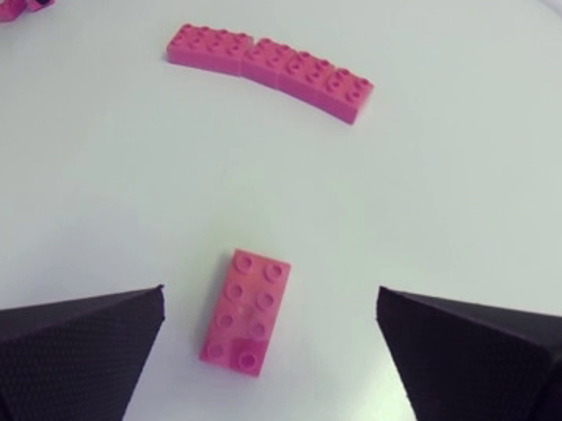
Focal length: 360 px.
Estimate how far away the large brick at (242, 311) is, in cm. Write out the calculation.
Actual span ≈ 3.2 cm
Edges: (214, 303), (275, 322)
Apparent span = √((275 - 214)² + (322 - 303)²) = 64 px
Distance = focal length · actual span / apparent span = 360 · 3.2 / 64 = 18.0 cm
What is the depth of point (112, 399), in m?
0.077
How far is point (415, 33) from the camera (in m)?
0.311
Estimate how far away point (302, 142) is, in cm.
24.3
